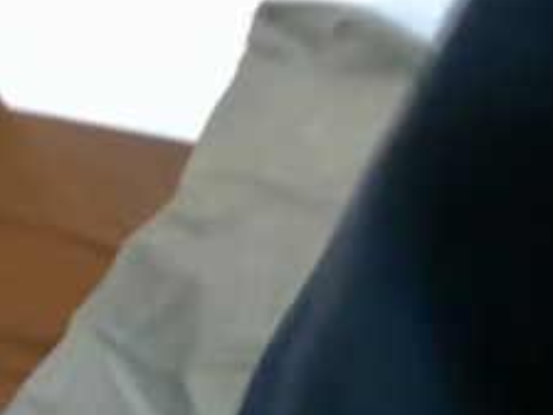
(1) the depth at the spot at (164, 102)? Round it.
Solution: about 0.42 m
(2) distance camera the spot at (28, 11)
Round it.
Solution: about 0.42 m
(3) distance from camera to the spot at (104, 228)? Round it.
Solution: about 0.42 m
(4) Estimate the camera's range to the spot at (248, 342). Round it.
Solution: about 0.26 m
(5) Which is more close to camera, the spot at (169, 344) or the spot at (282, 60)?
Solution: the spot at (169, 344)
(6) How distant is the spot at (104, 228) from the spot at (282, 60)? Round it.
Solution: about 0.15 m
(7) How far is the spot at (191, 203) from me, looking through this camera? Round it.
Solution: about 0.30 m
